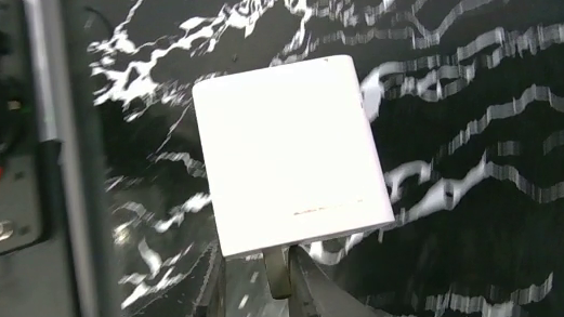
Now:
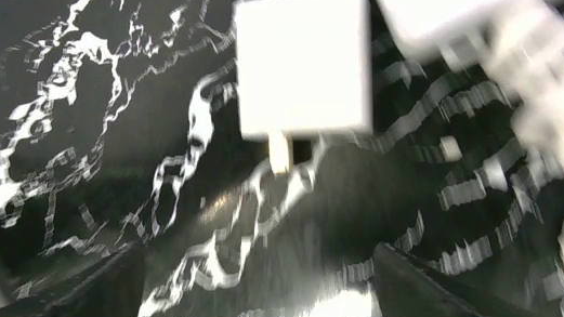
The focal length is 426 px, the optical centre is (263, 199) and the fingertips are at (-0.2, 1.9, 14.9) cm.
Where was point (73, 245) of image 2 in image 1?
[185, 162]
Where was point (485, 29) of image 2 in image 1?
out of view
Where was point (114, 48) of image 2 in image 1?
[312, 2]
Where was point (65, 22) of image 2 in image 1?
out of view
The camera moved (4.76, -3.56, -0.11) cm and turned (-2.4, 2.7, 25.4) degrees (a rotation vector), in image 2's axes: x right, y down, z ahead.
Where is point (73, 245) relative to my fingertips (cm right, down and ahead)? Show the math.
In image 1: (185, 162)
Lens distortion: small
Without the rotation = (185, 162) rotated by (2.4, -2.7, -25.4) degrees = (152, 186)
Shift in x = 152 - 73 = 79 px
Pixels from centre = 152 - 263 = -111 px
Depth = (focal length · move right - pixels from centre · move ahead) / shift = (426 · 4.76 - (-111) · (-0.11)) / 79 = (2027.76 - 12.21) / 79 = 2015.55 / 79 = 25.5 cm
Right of the camera = (x - centre x) · depth / focal length = (73 - 263) · 25.5 / 426 = -11.4 cm
Down from the camera = (y - centre y) · depth / focal length = (245 - 199) · 25.5 / 426 = 2.8 cm
Offset = (right, down, depth) - fingertips = (-11.4, 2.8, 25.5) - (-0.2, 1.9, 14.9) = (-11.2, 0.9, 10.6) cm
Would closing now pinch that exact spot? no
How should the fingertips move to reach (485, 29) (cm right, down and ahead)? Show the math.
In image 1: out of view, so can't triangulate
Estimated depth ≈ 15.6 cm
Right of the camera ≈ 8.3 cm
Down from the camera ≈ -6.3 cm
Offset = (right, down, depth) - fingertips = (8.3, -6.3, 15.6) - (-0.2, 1.9, 14.9) = (8.5, -8.2, 0.7) cm
Would closing now pinch that exact spot? no
